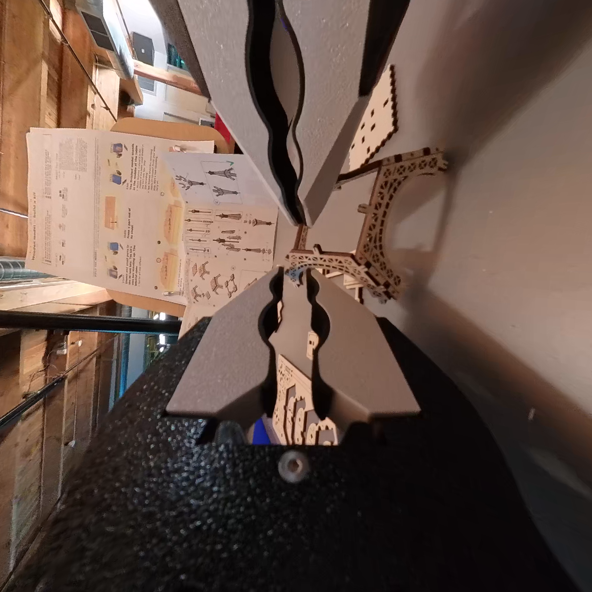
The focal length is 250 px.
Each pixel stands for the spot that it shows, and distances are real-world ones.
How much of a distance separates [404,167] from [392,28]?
0.040m

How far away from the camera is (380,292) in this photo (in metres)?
0.113

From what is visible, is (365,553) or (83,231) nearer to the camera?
(365,553)

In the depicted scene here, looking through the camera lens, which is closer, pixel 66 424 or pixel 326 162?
pixel 326 162

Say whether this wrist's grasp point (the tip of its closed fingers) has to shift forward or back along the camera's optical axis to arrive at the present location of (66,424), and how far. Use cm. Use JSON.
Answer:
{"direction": "forward", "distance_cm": 467.8}

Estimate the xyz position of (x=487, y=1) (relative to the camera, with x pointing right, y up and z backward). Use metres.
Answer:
(0.076, 0.116, -0.098)

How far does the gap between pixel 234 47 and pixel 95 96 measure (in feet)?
22.451

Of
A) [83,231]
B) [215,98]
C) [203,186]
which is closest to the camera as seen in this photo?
[215,98]

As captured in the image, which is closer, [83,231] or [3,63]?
[83,231]

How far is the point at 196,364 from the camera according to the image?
0.250 ft

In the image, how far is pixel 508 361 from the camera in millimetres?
81

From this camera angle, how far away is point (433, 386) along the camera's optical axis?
0.071 metres

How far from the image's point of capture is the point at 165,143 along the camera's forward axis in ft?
1.417

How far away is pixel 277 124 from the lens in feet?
0.326

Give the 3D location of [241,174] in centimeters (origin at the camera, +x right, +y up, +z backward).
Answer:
(-7.8, 17.5, -35.9)

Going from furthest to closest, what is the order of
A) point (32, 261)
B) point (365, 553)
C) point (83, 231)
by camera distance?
point (32, 261), point (83, 231), point (365, 553)

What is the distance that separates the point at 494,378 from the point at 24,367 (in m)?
5.736

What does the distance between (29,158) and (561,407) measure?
2.716 feet

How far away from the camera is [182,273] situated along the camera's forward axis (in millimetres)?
462

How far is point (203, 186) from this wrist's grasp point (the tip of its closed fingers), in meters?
0.317

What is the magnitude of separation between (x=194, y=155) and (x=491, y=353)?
1.306ft

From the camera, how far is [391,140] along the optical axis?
147 millimetres

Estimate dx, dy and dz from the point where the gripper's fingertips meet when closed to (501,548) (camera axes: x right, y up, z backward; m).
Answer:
(0.033, -0.055, 0.112)

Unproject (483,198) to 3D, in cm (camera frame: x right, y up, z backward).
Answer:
(7.0, 3.7, -9.3)

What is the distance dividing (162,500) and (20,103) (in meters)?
5.249

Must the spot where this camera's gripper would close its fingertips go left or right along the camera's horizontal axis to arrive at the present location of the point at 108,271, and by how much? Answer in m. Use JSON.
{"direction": "left", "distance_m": 0.370}

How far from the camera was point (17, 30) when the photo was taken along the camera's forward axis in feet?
9.971
